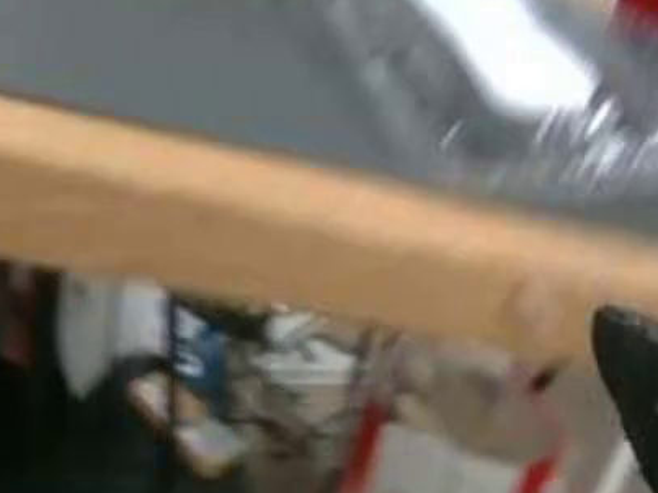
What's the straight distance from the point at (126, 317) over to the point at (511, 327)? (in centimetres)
Approximately 103.0 cm
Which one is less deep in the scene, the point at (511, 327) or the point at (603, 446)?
The point at (511, 327)
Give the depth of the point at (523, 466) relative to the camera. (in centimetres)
Approximately 111.0 cm
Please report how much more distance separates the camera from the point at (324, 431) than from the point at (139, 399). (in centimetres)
Approximately 28.1 cm
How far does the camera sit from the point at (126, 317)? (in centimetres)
Approximately 119.1 cm
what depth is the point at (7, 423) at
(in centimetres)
Approximately 115.5 cm
